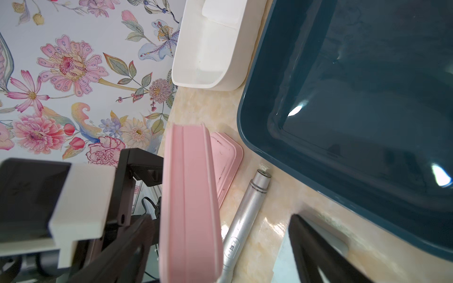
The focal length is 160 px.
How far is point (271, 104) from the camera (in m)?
0.26
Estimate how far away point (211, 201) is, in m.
0.08
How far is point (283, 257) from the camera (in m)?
0.20
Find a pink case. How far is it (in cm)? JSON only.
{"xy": [191, 249], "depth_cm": 6.9}
